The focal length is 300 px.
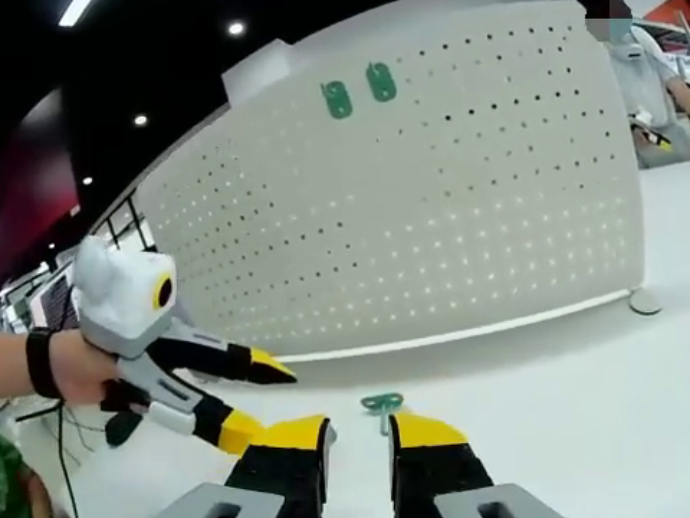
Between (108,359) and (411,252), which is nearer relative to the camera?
(108,359)

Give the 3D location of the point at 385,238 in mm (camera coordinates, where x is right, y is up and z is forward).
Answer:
(47, 24, 344)

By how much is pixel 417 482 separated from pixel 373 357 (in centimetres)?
34.0

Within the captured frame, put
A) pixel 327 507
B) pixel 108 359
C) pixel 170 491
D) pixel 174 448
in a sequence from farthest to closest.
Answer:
pixel 174 448, pixel 170 491, pixel 327 507, pixel 108 359

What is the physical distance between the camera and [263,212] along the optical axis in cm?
38.1

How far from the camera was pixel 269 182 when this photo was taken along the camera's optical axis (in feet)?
1.192

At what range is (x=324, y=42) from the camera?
2.417 m

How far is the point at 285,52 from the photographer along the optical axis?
2353 millimetres

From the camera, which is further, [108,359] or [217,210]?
[217,210]

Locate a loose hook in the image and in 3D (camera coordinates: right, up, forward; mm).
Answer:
[383,405], at (38, -148, 282)

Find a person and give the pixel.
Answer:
(656,76)

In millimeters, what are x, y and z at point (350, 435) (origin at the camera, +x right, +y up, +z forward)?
(3, -176, 268)

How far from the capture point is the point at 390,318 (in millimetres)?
379

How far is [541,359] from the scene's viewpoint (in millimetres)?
256

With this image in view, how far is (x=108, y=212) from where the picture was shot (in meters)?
4.608

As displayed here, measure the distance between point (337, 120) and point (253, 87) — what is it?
2751mm

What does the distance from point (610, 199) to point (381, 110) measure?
279 millimetres

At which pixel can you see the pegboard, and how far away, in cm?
(469,206), 30.2 cm

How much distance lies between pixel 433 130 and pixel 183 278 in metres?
0.450

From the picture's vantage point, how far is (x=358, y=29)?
7.496 ft
